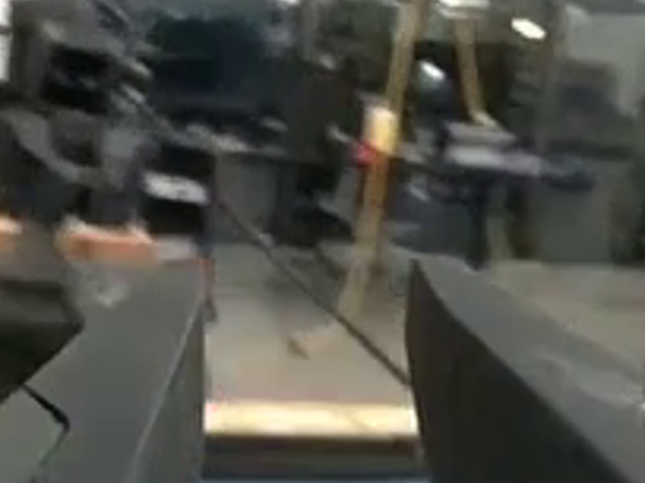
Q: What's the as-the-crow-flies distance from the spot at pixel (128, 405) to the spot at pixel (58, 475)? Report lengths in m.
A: 0.01 meters
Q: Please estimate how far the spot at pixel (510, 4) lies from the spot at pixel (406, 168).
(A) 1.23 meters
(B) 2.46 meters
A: A
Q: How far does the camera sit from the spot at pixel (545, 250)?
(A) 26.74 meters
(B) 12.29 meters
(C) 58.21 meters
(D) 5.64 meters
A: D
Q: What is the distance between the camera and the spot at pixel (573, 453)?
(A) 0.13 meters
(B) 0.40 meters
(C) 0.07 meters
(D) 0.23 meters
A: C
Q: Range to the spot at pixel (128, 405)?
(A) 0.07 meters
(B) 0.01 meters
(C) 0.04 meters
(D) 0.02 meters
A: A
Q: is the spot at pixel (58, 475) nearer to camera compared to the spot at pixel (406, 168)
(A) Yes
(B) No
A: A
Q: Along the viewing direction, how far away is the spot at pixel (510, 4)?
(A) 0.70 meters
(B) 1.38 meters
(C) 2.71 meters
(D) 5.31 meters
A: D
